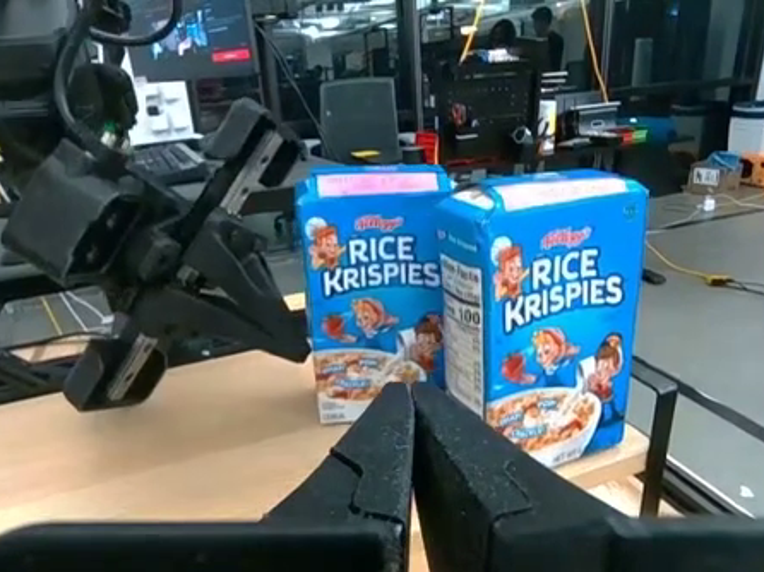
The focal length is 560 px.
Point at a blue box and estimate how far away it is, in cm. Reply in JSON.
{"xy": [540, 232], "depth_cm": 20.9}
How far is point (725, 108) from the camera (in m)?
4.640
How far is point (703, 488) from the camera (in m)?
0.412
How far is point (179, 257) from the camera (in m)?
0.284
